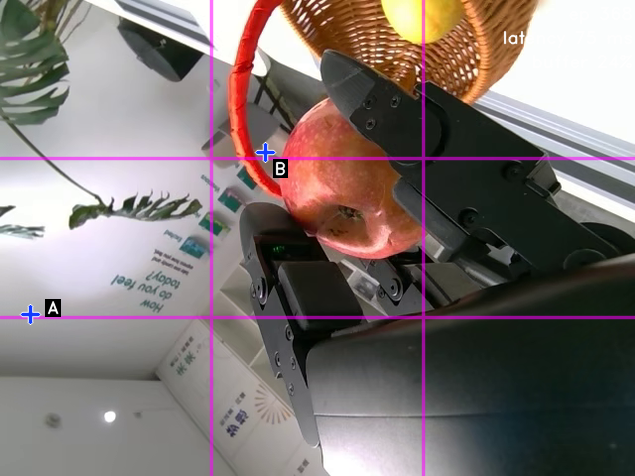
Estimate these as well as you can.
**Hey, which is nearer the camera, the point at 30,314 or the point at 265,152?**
the point at 30,314

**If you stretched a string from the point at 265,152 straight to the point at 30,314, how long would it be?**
2.10 m

